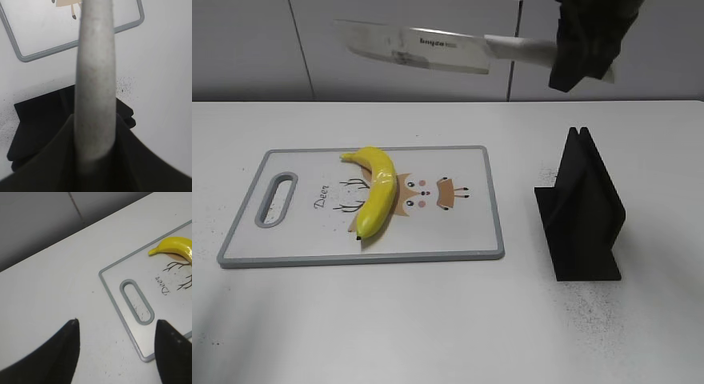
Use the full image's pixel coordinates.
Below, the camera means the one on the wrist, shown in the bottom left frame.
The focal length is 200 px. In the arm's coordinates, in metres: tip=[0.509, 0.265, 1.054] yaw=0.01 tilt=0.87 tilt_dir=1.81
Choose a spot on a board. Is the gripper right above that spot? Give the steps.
Board: pixel (144, 268)
Spot straight below the gripper: (154, 369)
Error right in the image ≈ -0.003 m
Error up in the image ≈ 0.216 m
Image right, in the arm's axes = (cos(yaw), sin(yaw)) = (cos(0.01), sin(0.01)) = (1.000, 0.010)
Image up, in the arm's axes = (-sin(yaw), cos(yaw)) = (-0.010, 1.000)
Move = error right * image right + error up * image up = -0.003 * (1.000, 0.010) + 0.216 * (-0.010, 1.000) = (-0.005, 0.216) m
New position = tip + move = (0.509, 0.265) + (-0.005, 0.216) = (0.504, 0.481) m
Distance to move = sqrt((-0.005)^2 + 0.216^2) = 0.216 m
Lined up (within 0.02 m)? 0.216 >= 0.02, so no
